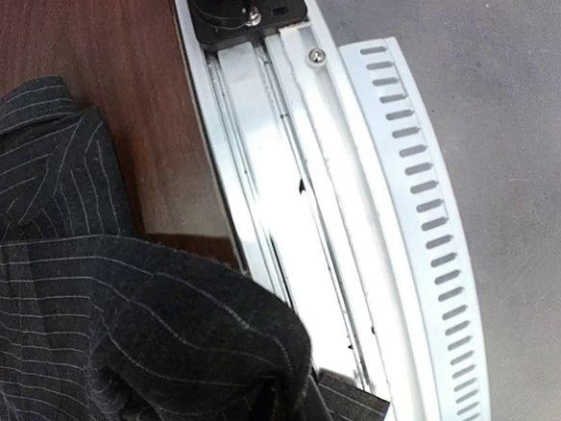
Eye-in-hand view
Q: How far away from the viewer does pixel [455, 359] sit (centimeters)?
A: Its depth is about 16.9 centimeters.
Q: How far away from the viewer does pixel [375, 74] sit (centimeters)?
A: Its depth is about 17.7 centimeters.
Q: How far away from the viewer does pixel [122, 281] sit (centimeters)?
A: Its depth is about 14.4 centimeters.
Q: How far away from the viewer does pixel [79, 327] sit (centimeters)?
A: Its depth is about 15.7 centimeters.
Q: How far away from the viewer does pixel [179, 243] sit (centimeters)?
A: Its depth is about 17.8 centimeters.
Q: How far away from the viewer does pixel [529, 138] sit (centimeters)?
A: Its depth is about 17.2 centimeters.
